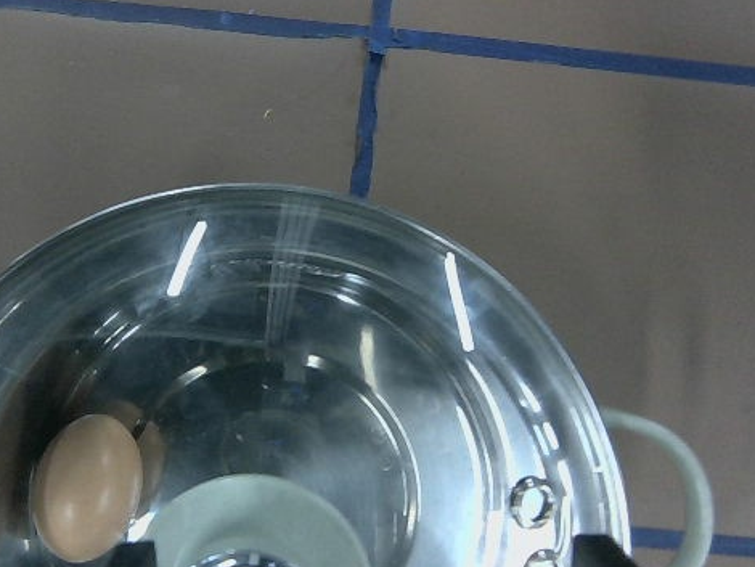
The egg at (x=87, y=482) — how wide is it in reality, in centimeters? 4 cm
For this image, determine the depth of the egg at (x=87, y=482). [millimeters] 298 mm
